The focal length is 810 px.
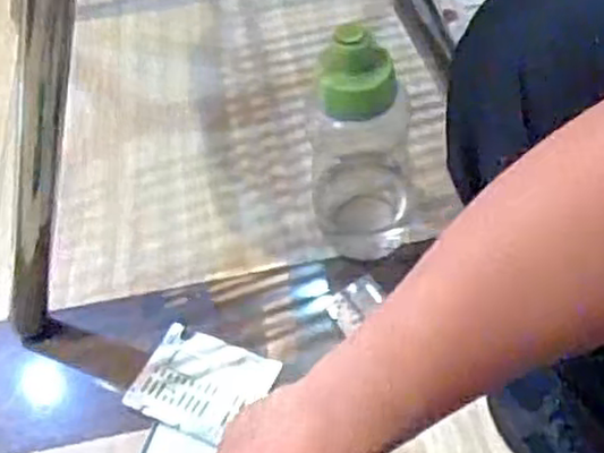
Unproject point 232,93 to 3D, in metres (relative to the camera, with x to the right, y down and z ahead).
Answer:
(-0.092, -0.178, 1.070)

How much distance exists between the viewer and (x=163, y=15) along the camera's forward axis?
1167 millimetres

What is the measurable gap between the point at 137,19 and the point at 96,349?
0.522 meters

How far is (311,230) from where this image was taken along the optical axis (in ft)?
2.977

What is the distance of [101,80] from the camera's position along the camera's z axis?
1.086 meters

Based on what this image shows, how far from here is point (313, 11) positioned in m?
1.149

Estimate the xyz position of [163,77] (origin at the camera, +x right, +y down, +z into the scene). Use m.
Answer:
(-0.185, -0.201, 1.084)

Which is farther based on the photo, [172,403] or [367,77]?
[172,403]

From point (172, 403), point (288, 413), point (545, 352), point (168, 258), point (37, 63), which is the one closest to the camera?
point (545, 352)

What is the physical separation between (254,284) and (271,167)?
0.552 feet

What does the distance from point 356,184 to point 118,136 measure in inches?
12.80

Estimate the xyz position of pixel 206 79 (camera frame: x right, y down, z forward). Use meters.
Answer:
(-0.128, -0.198, 1.082)

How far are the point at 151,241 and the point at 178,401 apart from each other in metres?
0.205

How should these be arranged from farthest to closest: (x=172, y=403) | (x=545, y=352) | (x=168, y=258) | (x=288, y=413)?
(x=168, y=258) > (x=172, y=403) > (x=288, y=413) > (x=545, y=352)

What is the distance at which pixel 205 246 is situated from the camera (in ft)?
3.019

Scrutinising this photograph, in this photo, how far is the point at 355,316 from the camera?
2.763 feet

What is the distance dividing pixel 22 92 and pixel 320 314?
36.4 centimetres

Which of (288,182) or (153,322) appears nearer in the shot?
(153,322)

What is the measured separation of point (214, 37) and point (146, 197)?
28.8 centimetres

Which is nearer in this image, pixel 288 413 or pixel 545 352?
pixel 545 352

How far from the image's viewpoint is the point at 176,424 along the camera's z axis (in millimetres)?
793

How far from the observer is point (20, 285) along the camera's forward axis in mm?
838

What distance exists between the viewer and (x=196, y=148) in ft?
3.321
